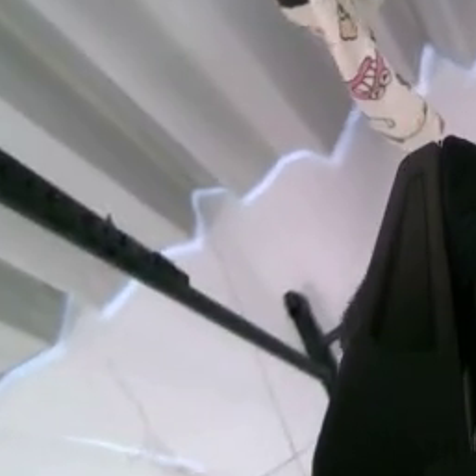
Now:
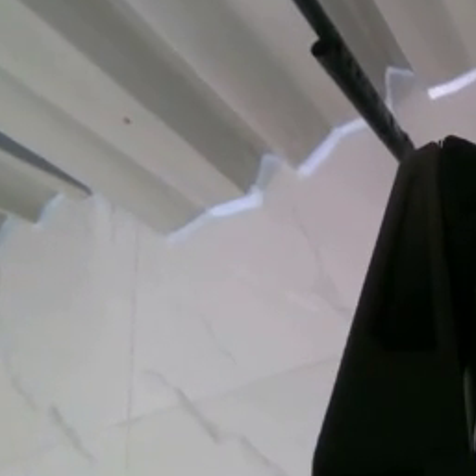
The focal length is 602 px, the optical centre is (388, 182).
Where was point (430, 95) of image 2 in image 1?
[244, 203]
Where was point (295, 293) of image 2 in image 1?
[115, 462]
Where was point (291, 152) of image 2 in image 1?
[90, 293]
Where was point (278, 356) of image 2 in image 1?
out of view
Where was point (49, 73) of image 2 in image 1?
out of view
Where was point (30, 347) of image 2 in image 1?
out of view
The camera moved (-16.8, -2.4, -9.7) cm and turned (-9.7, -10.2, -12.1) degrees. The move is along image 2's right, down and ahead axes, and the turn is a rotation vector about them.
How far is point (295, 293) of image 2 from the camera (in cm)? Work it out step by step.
Match in image 1: (115, 462)
Lens distortion: small
Without the rotation = (115, 462) rotated by (9.7, 10.2, 12.1) degrees = (210, 289)
Disparity in x = 210 − 295 = -85 px
Pixels from centre = 210 − 388 = -178 px
Depth = (focal length × move right − pixels from centre × move ahead) ÷ disparity = (602 × (-16.8) − (-178) × (-9.7)) ÷ (-85) = (-10113.6 − 1726.6) ÷ (-85) = -11840.2 ÷ (-85) = 139.3 cm
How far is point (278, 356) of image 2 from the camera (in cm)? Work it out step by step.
Match in image 1: out of view, so can't triangulate
Estimated depth ≈ 131.0 cm
